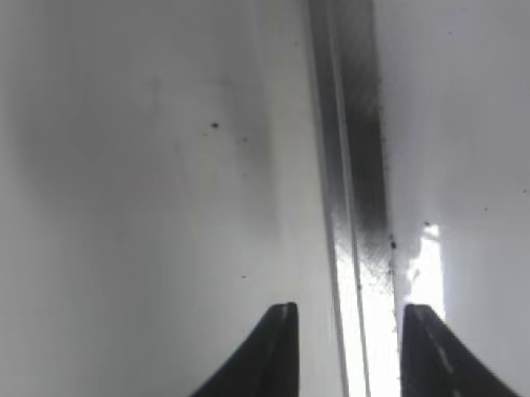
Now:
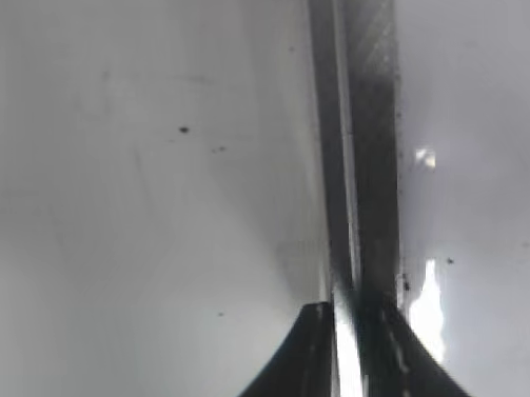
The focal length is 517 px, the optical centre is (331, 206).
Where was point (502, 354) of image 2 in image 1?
[473, 306]
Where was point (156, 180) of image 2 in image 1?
[191, 167]
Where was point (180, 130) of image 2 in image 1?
[212, 125]
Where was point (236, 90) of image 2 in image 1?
[255, 93]
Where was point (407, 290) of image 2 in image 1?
[393, 248]
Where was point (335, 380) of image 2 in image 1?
[336, 334]
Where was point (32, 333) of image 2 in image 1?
[87, 297]
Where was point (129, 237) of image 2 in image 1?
[168, 214]
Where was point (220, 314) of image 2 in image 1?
[242, 278]
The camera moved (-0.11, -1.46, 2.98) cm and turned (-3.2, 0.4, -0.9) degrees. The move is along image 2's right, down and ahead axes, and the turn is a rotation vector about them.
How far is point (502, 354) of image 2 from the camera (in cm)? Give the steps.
Match in image 1: (473, 306)
Lens distortion: small
Corrected for the turn = (473, 306) rotated by (3.2, -0.4, 0.9) degrees = (466, 278)
Disparity in y = 278 − 354 = -76 px
Pixels from centre = 278 − 206 = 72 px
Depth = (focal length × move down − pixels from centre × move ahead) / disparity = (517 × (-1.46) − 72 × 2.98) / (-76) = (-754.82 − 214.56) / (-76) = -969.38 / (-76) = 12.8 cm
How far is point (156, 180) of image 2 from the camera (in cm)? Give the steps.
Match in image 1: (191, 167)
Lens distortion: small
Corrected for the turn = (191, 167) rotated by (3.2, -0.4, 0.9) degrees = (187, 135)
Disparity in y = 135 − 180 = -45 px
Pixels from centre = 135 − 206 = -71 px
Depth = (focal length × move down − pixels from centre × move ahead) / disparity = (517 × (-1.46) − (-71) × 2.98) / (-45) = (-754.82 − (-211.58)) / (-45) = -543.24 / (-45) = 12.1 cm
